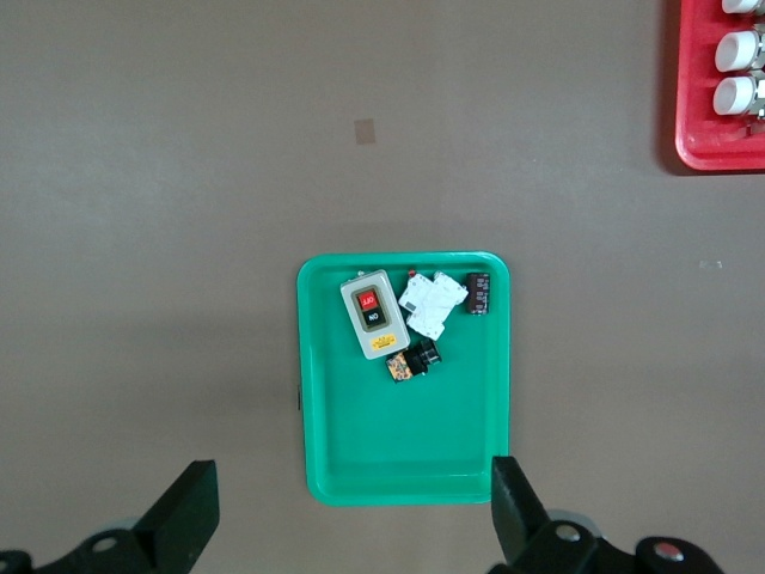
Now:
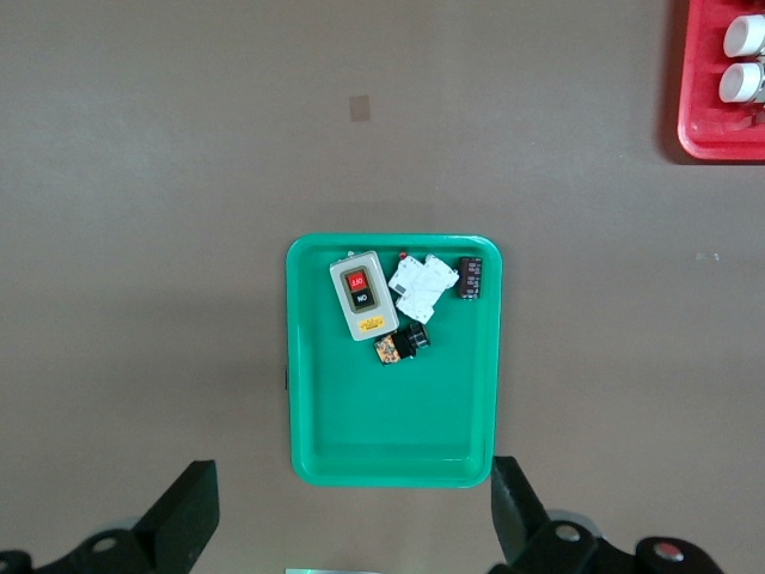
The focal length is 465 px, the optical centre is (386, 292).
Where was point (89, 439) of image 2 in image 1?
[103, 466]
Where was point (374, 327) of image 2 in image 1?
[386, 344]
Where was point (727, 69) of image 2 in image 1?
[720, 83]
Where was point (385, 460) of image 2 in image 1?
[400, 478]
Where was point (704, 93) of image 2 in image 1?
[699, 107]
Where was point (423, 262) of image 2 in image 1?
[432, 279]
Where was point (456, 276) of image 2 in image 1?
[464, 292]
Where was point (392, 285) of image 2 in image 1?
[402, 303]
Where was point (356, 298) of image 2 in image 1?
[368, 317]
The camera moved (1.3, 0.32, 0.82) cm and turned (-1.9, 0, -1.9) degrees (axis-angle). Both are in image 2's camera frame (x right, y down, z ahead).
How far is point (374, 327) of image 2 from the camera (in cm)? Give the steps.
Same point in image 1: (386, 344)
Lens distortion: small
Corrected for the turn = (386, 344) rotated by (1.9, 0, 1.9) degrees = (385, 328)
Shift in x = 385 - 374 = 11 px
Pixels from centre = 385 - 386 = -1 px
Depth = (focal length × move right - pixels from centre × move ahead) / shift = (465 × 1.3 - (-1) × 0.82) / 11 = (604.5 - (-0.82)) / 11 = 605.32 / 11 = 55.0 cm
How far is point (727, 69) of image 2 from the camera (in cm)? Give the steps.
Same point in image 1: (720, 83)
Lens distortion: small
Corrected for the turn = (720, 83) rotated by (1.9, 0, 1.9) degrees = (732, 76)
Shift in y = 76 - 69 = 7 px, too small to triangulate
Depth by eye ≈ 53.5 cm
